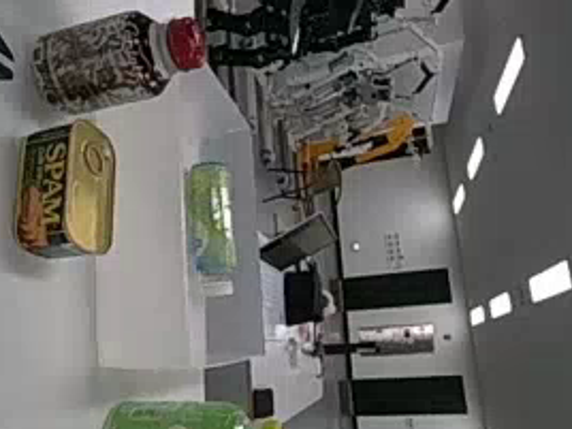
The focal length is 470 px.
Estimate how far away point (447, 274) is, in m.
8.251
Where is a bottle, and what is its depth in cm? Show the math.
Location: (107, 62)
Endpoints: (38, 78), (204, 40)
Span in the image = sqrt((204 - 38)^2 + (78 - 40)^2) = 170 px
Actual span ≈ 13.1 cm
Distance from the camera = focal length * actual span / span in the image = 470 * 13.1 / 170 = 36.2 cm
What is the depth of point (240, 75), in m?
4.015
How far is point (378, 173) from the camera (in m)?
8.547
